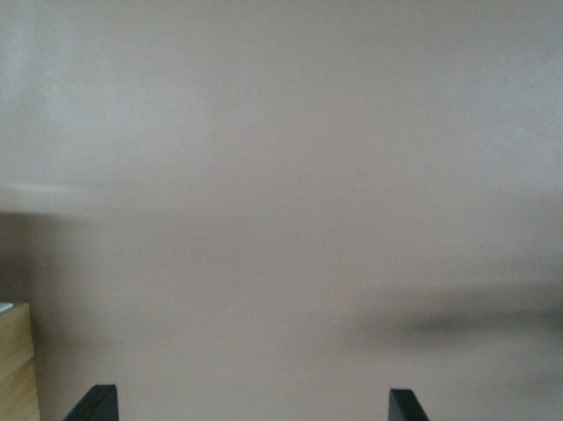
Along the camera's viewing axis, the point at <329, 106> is 21.7 inches out.
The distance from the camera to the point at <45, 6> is 22.1 inches.
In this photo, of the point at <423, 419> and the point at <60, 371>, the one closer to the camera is the point at <423, 419>.
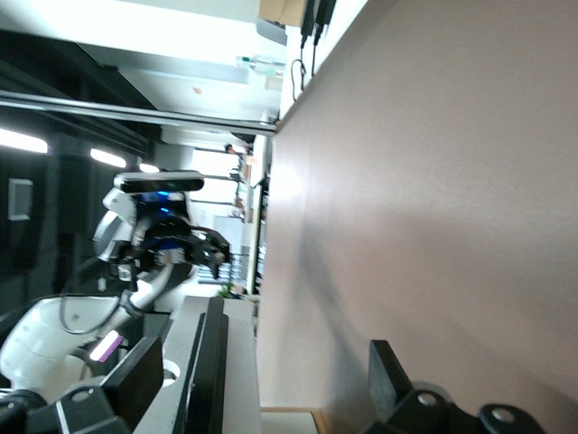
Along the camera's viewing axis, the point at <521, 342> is 6.2 inches out.
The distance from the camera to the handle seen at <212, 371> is 8.3 inches.
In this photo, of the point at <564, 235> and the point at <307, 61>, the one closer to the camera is the point at <564, 235>.
